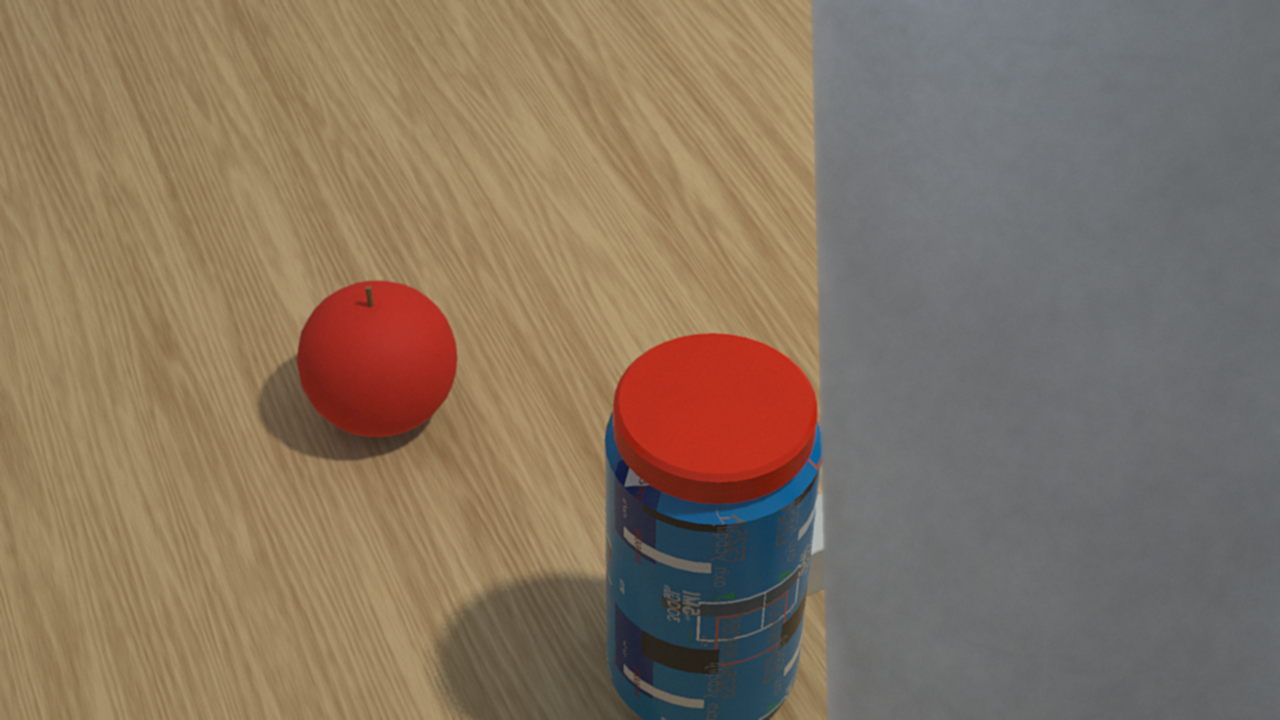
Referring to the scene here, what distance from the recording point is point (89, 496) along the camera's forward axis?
0.816m

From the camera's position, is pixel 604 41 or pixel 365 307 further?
pixel 604 41

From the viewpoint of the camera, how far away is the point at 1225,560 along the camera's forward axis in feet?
0.672

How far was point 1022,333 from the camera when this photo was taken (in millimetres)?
192

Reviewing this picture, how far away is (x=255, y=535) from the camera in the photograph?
2.629 feet

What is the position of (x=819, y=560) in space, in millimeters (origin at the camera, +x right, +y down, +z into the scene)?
(72, 81, 767)

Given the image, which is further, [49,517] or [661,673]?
[49,517]

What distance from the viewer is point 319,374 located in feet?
2.637

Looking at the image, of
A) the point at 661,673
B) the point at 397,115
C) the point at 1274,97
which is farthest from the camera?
the point at 397,115

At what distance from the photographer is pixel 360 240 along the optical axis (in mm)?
932

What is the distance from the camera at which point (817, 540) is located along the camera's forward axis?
0.766 meters

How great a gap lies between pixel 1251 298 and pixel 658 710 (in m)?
0.557

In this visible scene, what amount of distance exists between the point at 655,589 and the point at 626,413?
0.225 feet

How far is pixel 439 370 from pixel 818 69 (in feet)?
2.022

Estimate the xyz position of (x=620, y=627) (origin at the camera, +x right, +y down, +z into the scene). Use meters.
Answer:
(-0.007, 0.099, 0.706)

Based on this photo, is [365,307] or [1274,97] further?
[365,307]

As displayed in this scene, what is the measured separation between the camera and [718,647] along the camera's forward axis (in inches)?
26.97

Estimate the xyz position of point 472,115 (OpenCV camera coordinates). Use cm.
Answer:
(-8.8, -12.8, 100.1)

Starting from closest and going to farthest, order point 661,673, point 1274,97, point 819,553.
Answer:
1. point 1274,97
2. point 661,673
3. point 819,553

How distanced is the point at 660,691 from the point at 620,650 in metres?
0.021

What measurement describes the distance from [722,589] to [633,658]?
6.6cm

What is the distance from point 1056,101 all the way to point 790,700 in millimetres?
592

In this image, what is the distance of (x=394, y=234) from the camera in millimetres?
935
